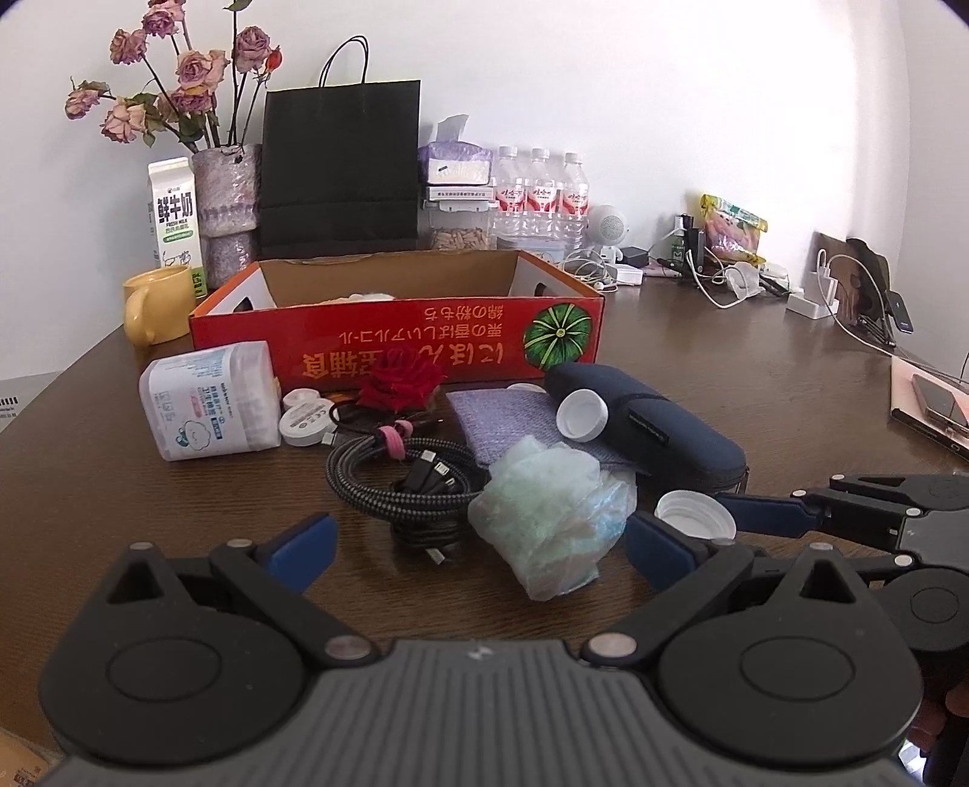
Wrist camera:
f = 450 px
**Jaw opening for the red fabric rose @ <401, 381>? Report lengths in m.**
0.044 m

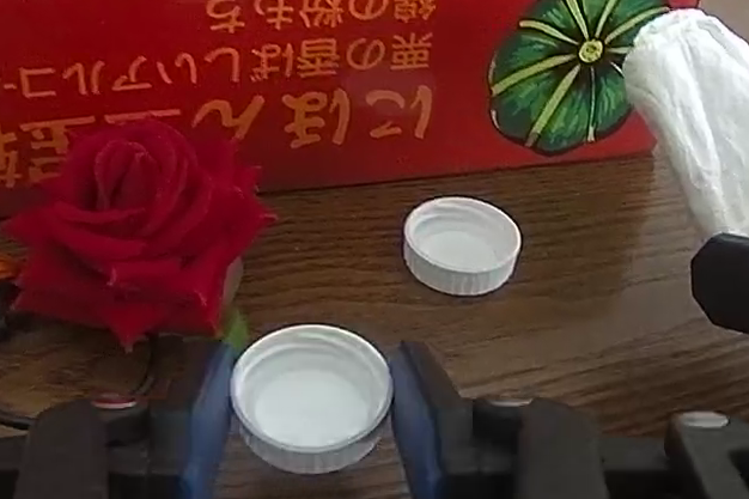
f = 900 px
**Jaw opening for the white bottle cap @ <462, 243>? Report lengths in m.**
0.030 m

